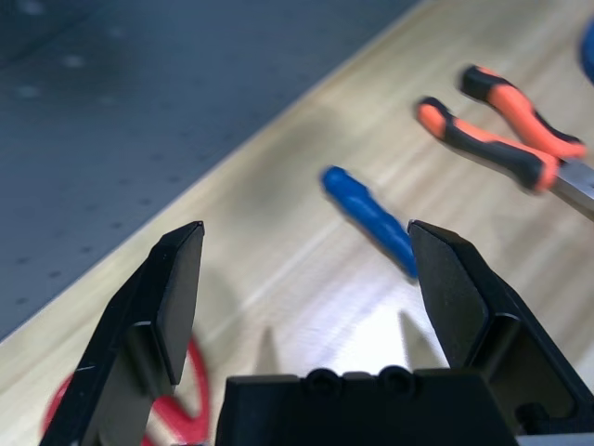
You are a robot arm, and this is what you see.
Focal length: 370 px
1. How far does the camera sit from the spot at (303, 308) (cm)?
Approx. 21.3 cm.
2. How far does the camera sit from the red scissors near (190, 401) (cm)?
Approx. 20.2 cm.
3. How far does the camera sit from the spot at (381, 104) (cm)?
Approx. 28.0 cm.
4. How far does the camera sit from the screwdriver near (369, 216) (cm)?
Approx. 22.2 cm.
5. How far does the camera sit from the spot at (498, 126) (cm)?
Approx. 25.8 cm.
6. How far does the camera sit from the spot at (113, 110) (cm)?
Approx. 17.6 cm.
